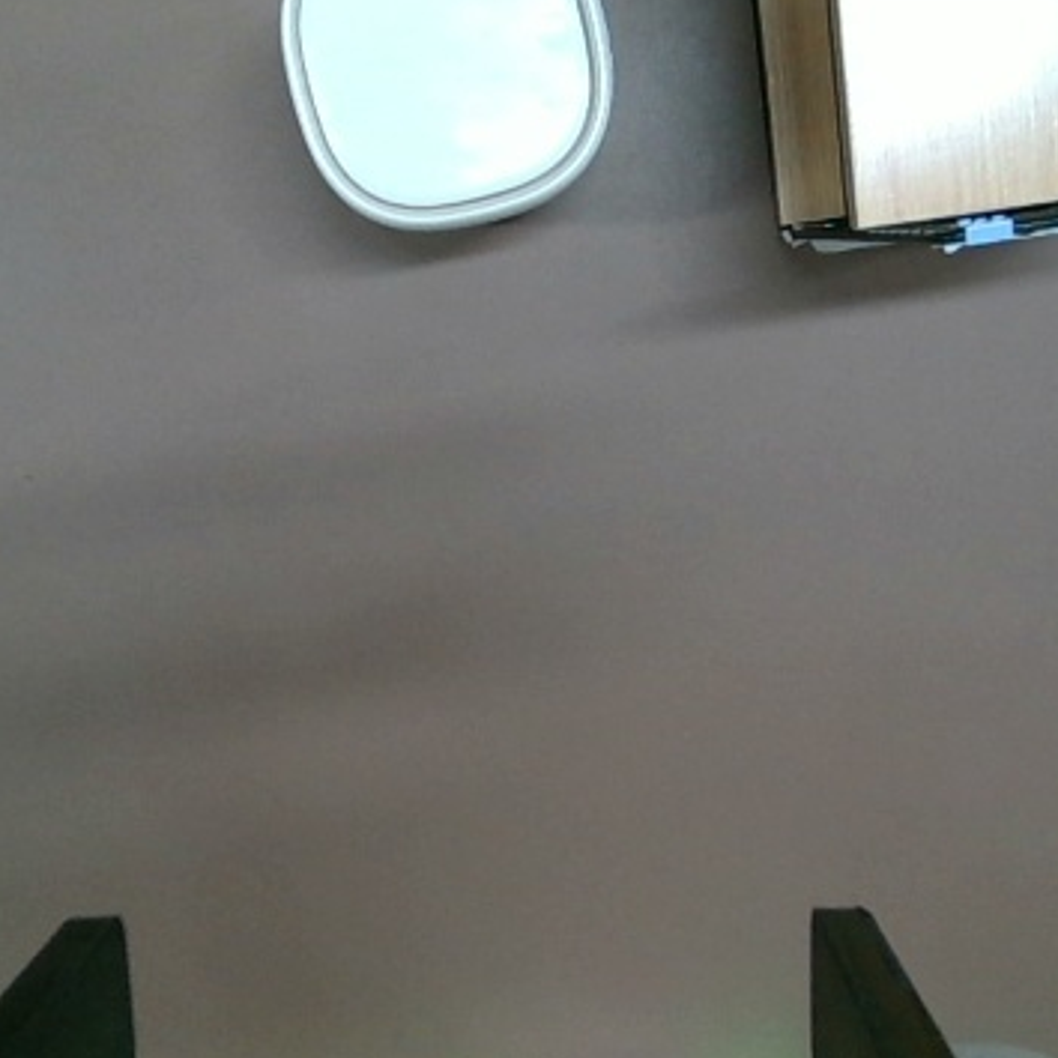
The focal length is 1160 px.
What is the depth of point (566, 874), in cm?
70.6
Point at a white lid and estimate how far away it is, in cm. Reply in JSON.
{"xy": [443, 37], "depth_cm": 47.0}
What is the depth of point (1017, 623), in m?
0.673
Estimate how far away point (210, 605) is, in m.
0.668
